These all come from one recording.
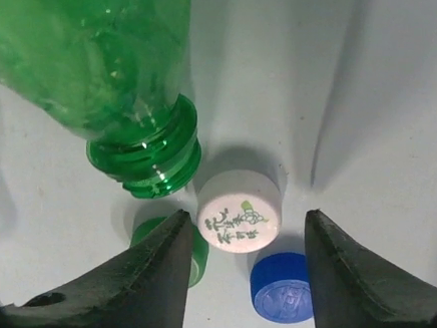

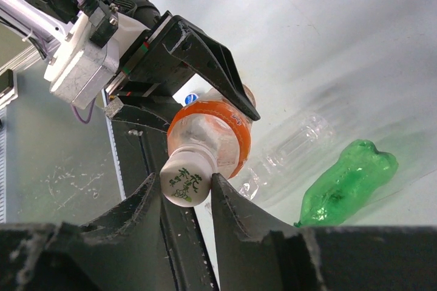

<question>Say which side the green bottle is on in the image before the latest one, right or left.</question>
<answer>left</answer>
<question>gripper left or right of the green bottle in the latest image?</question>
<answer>left</answer>
